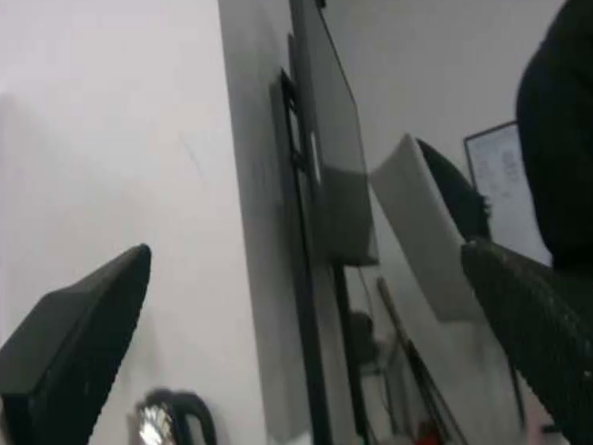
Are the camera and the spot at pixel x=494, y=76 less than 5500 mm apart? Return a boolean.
True
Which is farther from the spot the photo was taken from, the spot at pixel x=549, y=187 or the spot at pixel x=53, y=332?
The spot at pixel x=549, y=187.
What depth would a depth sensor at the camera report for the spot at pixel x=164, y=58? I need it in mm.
1016 mm.
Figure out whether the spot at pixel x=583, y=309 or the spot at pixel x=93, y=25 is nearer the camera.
The spot at pixel x=583, y=309.
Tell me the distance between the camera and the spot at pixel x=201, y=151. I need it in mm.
965 mm.
